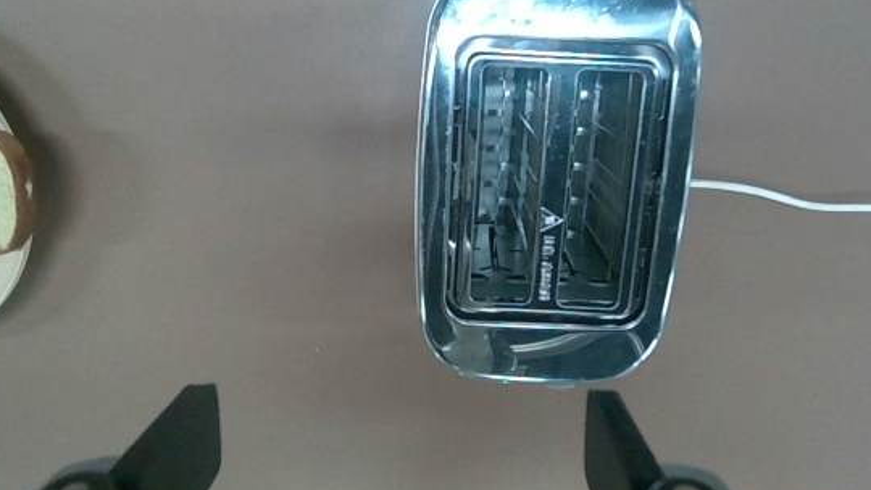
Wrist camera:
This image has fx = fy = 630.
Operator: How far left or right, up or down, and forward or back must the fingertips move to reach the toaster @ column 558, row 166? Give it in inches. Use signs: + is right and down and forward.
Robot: [2.9, -1.7, 7.6]
